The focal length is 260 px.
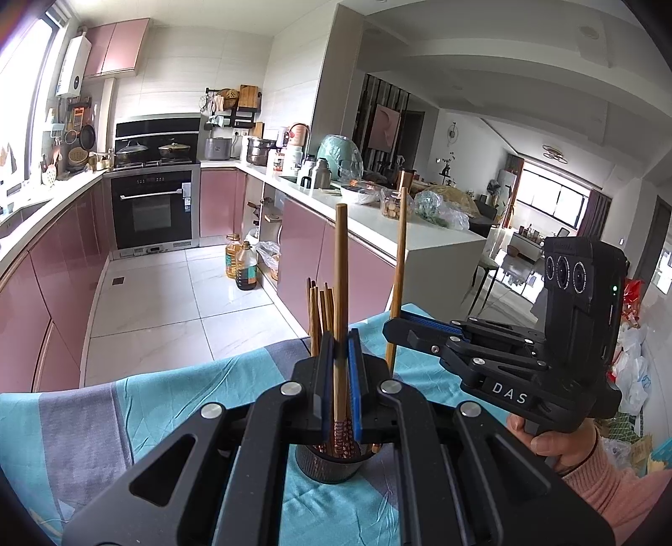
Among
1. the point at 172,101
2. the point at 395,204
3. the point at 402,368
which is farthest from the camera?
the point at 172,101

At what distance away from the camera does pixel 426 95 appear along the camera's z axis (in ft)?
10.910

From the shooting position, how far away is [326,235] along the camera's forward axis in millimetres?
1047

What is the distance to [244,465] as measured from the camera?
47mm

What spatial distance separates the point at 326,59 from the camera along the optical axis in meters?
1.345

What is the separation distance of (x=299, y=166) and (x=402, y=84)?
9.145 feet

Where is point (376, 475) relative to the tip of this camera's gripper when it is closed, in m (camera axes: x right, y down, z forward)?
(0.048, 0.217, 0.113)

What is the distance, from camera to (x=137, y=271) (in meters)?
1.651

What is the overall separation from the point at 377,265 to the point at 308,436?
76.9cm

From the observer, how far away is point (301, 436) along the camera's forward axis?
0.067 metres

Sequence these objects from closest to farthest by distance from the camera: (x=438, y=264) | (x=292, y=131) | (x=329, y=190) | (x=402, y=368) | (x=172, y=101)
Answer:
(x=402, y=368) < (x=438, y=264) < (x=329, y=190) < (x=292, y=131) < (x=172, y=101)

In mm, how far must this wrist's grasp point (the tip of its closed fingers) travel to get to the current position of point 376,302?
737

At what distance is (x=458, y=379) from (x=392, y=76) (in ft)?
12.772

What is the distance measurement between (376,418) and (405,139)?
438.4cm

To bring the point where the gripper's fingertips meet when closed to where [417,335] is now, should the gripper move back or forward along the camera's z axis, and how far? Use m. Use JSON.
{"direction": "forward", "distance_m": 0.033}

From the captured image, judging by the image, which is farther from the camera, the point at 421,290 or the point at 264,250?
the point at 264,250

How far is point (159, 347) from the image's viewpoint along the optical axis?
113.5 centimetres

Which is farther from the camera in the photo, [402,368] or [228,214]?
[228,214]

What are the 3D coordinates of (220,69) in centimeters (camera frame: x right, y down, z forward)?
(-120.8, -207.6, 183.5)

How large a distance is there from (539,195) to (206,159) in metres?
6.548

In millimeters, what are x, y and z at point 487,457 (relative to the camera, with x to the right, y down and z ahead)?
(39, 48, 45)

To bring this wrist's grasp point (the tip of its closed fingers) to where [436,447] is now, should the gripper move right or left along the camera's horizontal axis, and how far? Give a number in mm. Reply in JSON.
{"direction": "right", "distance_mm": 26}

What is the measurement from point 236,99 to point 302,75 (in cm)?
96.0

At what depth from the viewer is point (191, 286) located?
1.676 metres

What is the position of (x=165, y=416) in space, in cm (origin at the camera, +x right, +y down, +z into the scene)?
(-22.8, 19.1, 24.5)

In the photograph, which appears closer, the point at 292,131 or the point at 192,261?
the point at 292,131

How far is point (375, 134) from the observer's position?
3.366 meters
